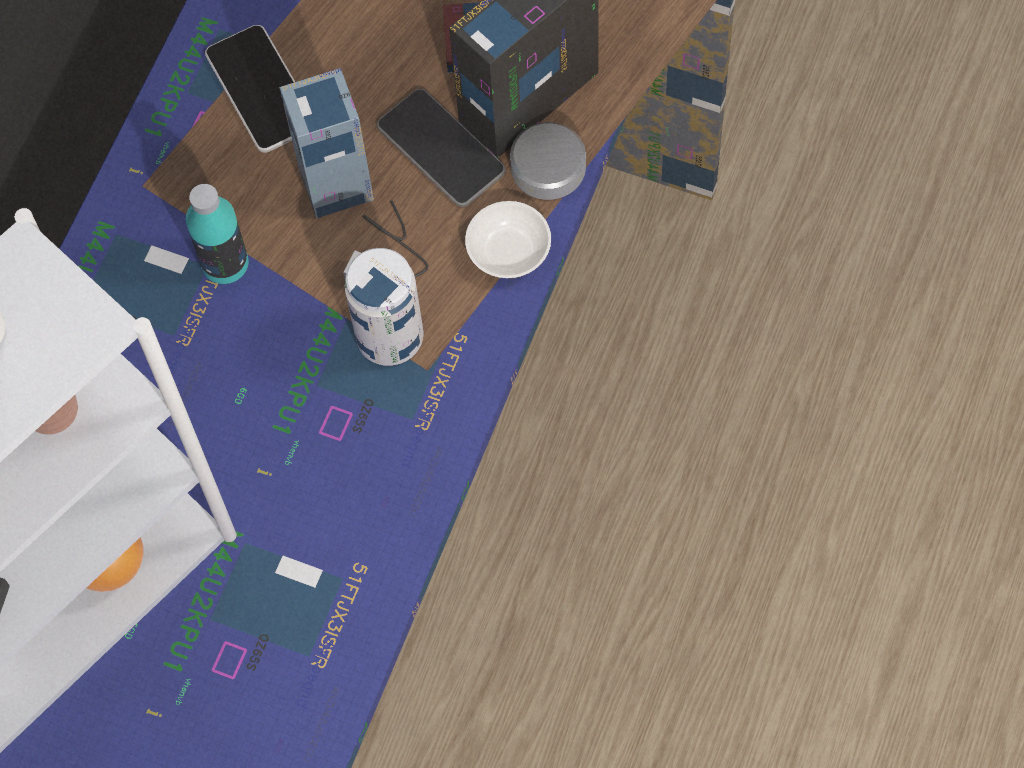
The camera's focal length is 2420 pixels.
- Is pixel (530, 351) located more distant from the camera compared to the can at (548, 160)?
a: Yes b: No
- a: Yes
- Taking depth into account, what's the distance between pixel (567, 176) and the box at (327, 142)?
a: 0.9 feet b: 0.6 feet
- a: 0.9 feet
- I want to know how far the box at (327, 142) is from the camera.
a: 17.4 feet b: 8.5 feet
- b: 8.5 feet
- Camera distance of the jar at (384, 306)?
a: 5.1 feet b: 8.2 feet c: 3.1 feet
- b: 8.2 feet
